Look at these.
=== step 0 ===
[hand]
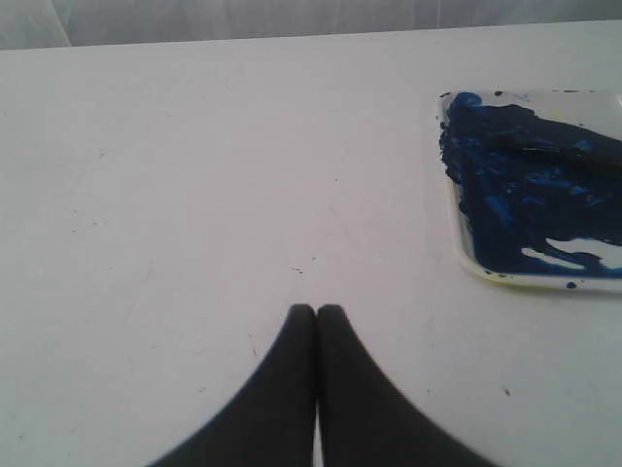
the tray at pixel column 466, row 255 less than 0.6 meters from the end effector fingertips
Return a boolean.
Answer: True
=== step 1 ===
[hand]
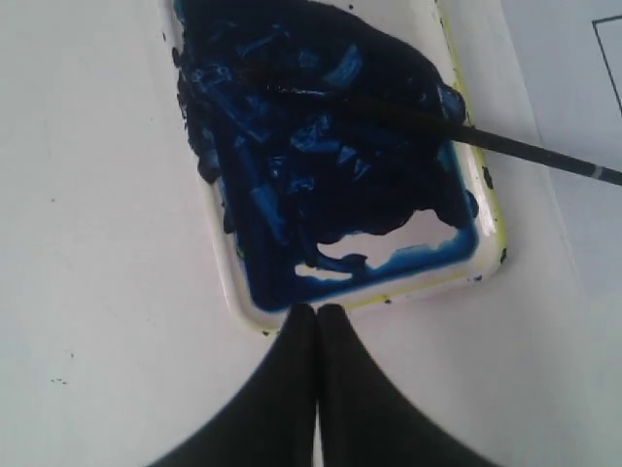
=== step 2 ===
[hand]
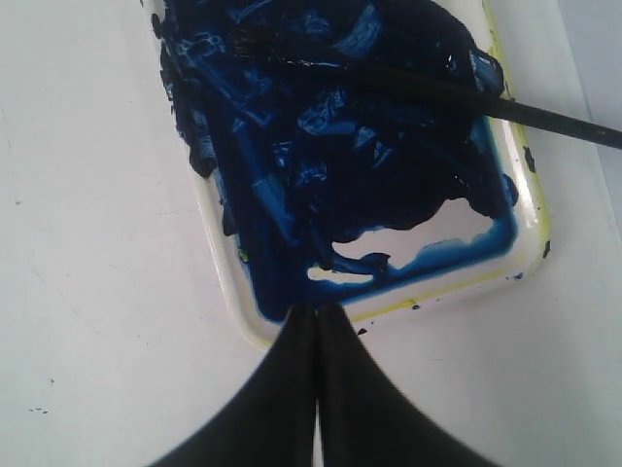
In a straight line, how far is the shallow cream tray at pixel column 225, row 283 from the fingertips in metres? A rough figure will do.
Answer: 0.15 meters.
